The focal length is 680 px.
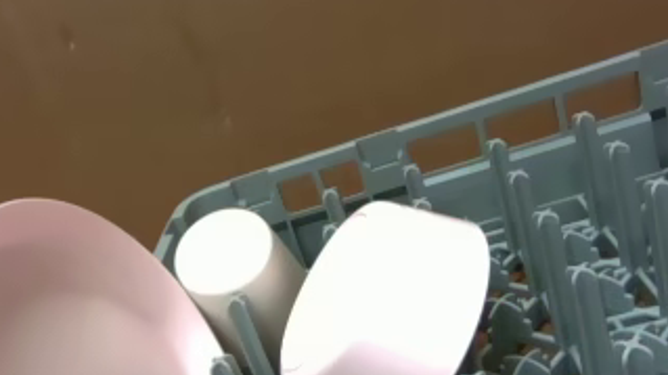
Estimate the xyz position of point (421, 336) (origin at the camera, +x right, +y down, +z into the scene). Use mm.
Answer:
(34, 59, 270)

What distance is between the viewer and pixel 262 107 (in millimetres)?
610

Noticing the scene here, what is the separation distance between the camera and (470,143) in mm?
503

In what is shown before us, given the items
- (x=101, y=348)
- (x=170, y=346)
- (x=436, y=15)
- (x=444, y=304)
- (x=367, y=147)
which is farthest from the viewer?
(x=436, y=15)

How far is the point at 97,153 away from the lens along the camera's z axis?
62.6 cm

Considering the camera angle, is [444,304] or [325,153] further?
[325,153]

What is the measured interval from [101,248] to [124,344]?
4.9cm

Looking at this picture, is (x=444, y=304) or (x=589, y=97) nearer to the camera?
(x=444, y=304)

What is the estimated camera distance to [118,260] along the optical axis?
33.0cm

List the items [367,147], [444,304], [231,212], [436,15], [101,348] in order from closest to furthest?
[444,304], [101,348], [231,212], [367,147], [436,15]

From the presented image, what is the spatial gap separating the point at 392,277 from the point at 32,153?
1.521ft

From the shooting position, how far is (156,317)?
1.131 ft

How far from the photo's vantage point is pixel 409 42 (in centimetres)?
58.7

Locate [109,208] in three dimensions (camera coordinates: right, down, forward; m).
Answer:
(-0.220, 0.020, 0.649)

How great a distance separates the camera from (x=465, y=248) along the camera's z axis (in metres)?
0.295

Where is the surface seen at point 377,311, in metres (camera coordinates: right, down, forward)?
(0.017, 0.050, 0.277)

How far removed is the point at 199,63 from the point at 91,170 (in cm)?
15.1

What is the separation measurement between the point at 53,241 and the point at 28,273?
2.0 centimetres

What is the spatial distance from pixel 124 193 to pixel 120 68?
12.3 centimetres

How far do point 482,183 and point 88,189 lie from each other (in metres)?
0.373

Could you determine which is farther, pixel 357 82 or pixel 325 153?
pixel 357 82

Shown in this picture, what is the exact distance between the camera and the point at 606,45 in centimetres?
58.7

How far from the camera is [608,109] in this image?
0.494 m
